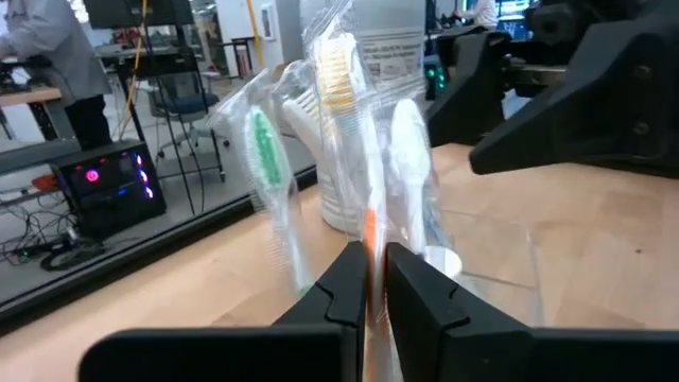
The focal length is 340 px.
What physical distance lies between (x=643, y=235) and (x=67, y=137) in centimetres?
266.1

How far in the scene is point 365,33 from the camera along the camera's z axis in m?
0.26

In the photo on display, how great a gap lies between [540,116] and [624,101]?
0.04 meters

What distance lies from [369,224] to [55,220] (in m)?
2.71

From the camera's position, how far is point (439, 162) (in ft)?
1.63

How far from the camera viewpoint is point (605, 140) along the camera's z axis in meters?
0.15

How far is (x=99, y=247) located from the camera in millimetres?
1941

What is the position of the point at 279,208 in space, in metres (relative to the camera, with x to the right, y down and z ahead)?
(-0.021, 0.005, 0.116)

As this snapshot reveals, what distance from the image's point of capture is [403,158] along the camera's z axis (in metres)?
0.12

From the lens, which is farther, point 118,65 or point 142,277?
point 118,65

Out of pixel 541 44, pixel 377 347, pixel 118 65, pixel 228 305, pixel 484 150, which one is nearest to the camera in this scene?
pixel 377 347

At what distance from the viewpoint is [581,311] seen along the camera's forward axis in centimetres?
23.3

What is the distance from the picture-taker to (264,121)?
0.12 m

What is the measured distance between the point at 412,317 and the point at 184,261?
29.4 centimetres

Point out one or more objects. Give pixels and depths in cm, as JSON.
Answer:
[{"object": "orange handle", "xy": [370, 236], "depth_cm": 10.7}]

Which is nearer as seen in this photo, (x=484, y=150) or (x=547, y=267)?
(x=484, y=150)

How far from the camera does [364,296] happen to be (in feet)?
0.25

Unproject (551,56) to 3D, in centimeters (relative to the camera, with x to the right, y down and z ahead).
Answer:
(11.4, -7.5, 18.5)
